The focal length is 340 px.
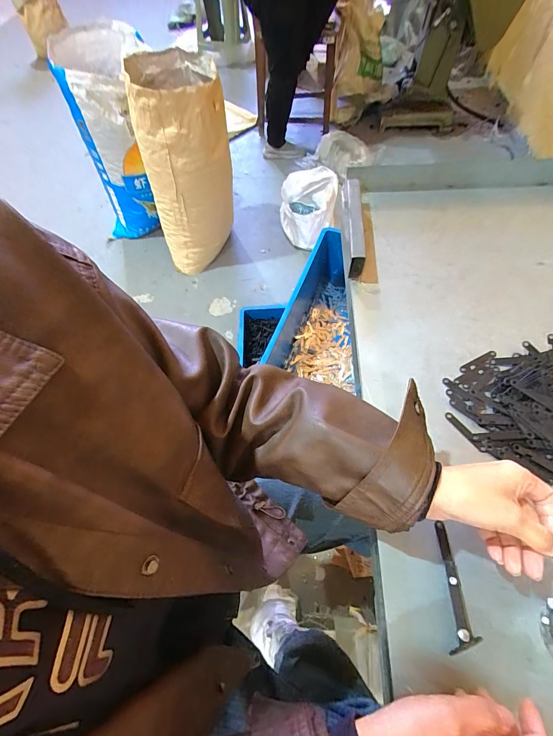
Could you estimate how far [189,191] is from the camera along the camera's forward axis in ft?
4.30

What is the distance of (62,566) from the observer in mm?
166

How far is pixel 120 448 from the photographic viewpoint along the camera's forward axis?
20.4 cm

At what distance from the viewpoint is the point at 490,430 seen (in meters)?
0.36

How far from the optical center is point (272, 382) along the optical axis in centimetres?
33.0

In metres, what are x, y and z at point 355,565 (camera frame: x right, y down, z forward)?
(0.216, 0.541, 0.926)

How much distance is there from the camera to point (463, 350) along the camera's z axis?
413 mm

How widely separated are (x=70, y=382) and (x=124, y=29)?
5.686 feet

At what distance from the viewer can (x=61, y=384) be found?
0.587 feet

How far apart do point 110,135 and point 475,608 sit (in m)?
1.71

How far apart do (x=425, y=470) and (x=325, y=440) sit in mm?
76

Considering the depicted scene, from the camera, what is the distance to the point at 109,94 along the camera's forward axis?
120.7 centimetres

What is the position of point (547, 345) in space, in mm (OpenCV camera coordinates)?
(322, -26, 402)

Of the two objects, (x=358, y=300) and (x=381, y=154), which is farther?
(x=381, y=154)

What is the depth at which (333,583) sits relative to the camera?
1.03 meters

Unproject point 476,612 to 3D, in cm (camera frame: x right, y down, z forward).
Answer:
(17.2, 21.1, 29.1)

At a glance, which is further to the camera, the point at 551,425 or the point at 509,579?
the point at 551,425

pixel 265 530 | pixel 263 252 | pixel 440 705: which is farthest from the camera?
pixel 263 252

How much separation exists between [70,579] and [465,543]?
0.32m

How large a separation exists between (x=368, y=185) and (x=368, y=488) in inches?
21.14

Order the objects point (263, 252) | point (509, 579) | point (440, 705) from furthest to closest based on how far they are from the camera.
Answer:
point (263, 252) > point (509, 579) > point (440, 705)

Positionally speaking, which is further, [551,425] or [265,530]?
[265,530]

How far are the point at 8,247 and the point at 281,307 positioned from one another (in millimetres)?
1084
